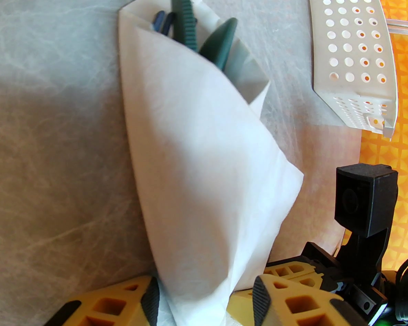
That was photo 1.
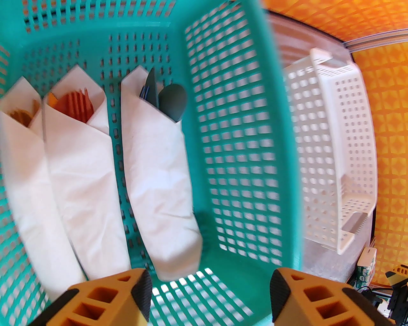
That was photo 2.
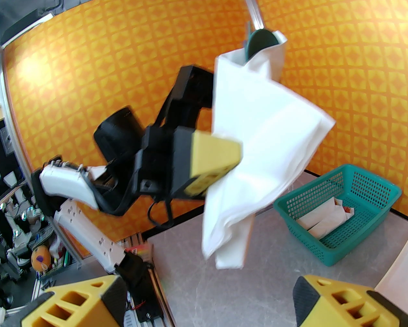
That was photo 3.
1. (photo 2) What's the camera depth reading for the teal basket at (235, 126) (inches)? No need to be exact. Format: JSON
{"result_in": 7}
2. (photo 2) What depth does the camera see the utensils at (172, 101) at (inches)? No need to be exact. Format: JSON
{"result_in": 7}
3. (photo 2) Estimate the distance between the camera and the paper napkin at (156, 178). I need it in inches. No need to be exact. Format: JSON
{"result_in": 7}
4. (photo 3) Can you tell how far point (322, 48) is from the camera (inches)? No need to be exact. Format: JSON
{"result_in": 22}
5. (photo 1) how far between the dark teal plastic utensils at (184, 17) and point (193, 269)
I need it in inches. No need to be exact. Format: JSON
{"result_in": 4}
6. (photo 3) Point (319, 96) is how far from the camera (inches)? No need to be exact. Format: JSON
{"result_in": 27}
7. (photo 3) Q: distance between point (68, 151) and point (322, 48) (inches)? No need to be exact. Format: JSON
{"result_in": 37}
